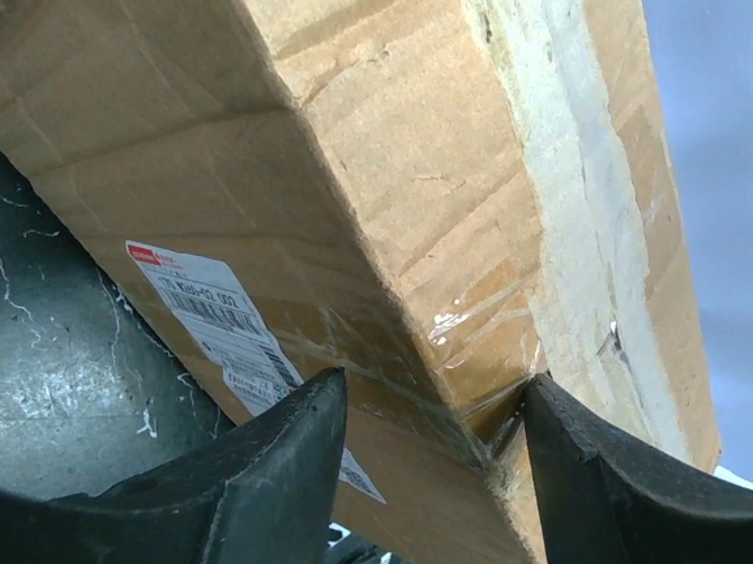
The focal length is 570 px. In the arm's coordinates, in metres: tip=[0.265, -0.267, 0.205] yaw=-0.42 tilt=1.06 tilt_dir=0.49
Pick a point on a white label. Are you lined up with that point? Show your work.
White label: pixel (196, 283)
Spot straight below the gripper: (432, 385)
Gap right in the picture ≈ -0.028 m
Gap up in the picture ≈ 0.025 m
Picture right, in the arm's axes = (cos(yaw), sin(yaw)) = (cos(-0.42), sin(-0.42)) = (0.913, -0.408)
Picture up, in the arm's axes = (-sin(yaw), cos(yaw)) = (0.408, 0.913)
Move = gap right × picture right + gap up × picture up = -0.028 × (0.913, -0.408) + 0.025 × (0.408, 0.913) = (-0.015, 0.034) m
Target = tip + move = (0.265, -0.267) + (-0.015, 0.034) = (0.250, -0.233) m
Distance to move = √((-0.015)² + 0.034²) = 0.037 m
Lined up (within 0.02 m)? 0.037 ≥ 0.02, so no
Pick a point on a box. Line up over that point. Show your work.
Box: pixel (356, 182)
Spot straight below the gripper: (432, 385)
Gap right in the picture ≈ -0.042 m
Gap up in the picture ≈ 0.047 m
Picture right, in the arm's axes = (cos(yaw), sin(yaw)) = (cos(-0.42), sin(-0.42)) = (0.913, -0.408)
Picture up, in the arm's axes = (-sin(yaw), cos(yaw)) = (0.408, 0.913)
Move = gap right × picture right + gap up × picture up = -0.042 × (0.913, -0.408) + 0.047 × (0.408, 0.913) = (-0.019, 0.060) m
Target = tip + move = (0.265, -0.267) + (-0.019, 0.060) = (0.246, -0.207) m
Distance to move = √((-0.019)² + 0.060²) = 0.063 m
Lined up before moving (within 0.02 m)? 0.063 ≥ 0.02, so no
